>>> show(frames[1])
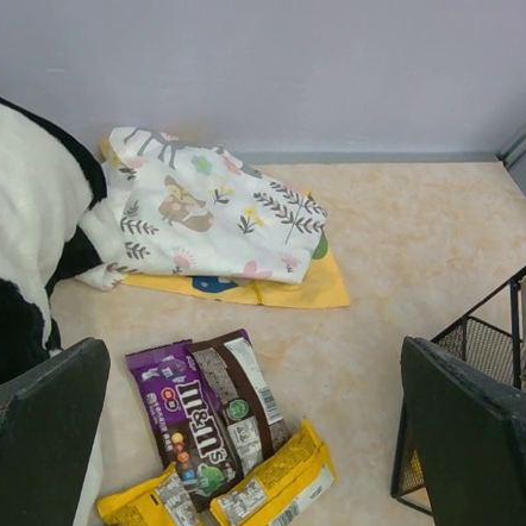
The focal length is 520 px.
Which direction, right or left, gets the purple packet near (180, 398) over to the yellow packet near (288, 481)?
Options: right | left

right

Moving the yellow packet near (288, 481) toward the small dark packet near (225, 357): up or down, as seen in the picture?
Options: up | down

up

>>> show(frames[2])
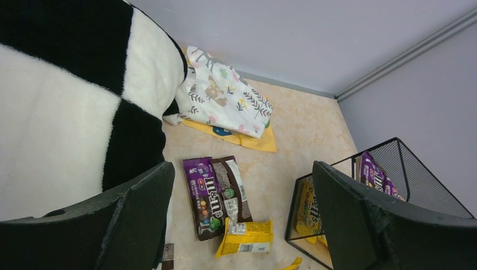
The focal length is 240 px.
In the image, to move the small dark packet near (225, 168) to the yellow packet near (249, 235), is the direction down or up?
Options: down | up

down

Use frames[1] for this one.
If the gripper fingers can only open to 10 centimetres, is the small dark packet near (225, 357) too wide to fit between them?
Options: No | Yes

No

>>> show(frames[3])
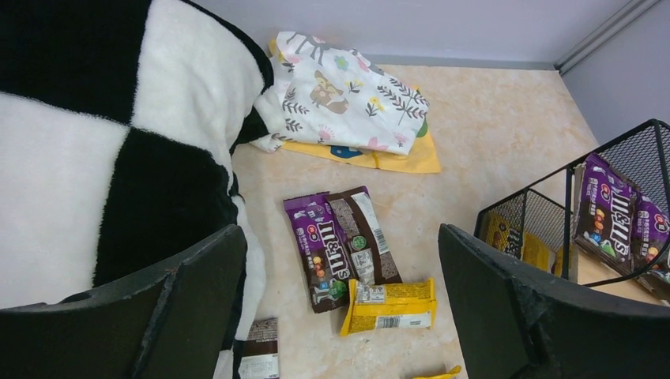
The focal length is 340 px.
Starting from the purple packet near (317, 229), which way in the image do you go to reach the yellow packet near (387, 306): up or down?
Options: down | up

down

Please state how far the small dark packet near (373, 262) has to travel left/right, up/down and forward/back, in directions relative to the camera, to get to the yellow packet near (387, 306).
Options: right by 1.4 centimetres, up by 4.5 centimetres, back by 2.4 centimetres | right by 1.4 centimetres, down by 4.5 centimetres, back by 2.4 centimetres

right by 1.4 centimetres, down by 4.5 centimetres, back by 2.4 centimetres

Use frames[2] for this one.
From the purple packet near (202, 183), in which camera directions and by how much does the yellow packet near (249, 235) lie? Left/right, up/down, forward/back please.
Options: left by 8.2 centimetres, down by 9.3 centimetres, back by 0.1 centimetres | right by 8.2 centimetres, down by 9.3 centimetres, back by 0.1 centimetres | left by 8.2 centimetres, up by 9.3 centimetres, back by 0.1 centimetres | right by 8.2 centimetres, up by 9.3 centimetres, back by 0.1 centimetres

right by 8.2 centimetres, down by 9.3 centimetres, back by 0.1 centimetres

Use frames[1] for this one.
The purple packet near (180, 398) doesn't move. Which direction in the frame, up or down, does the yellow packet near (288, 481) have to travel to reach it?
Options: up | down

up

